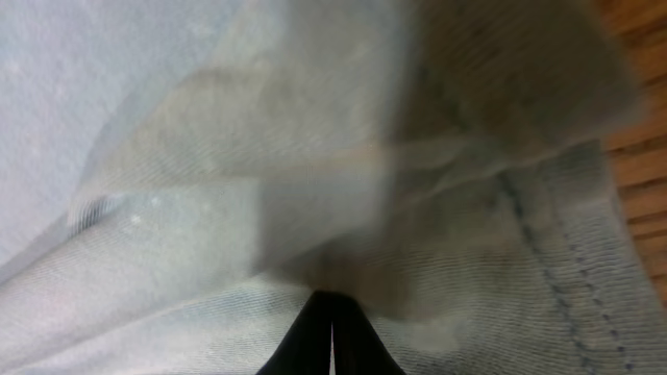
The shirt near (208, 156) appears at a camera distance of 7.9 cm.
Along the camera's viewing axis, the point at (429, 53) is 6.2 cm out.
The distance between the lens and the point at (359, 250) is 8.5 cm.
In this photo, of the point at (204, 271) and the point at (38, 332), the one closer to the camera is the point at (204, 271).
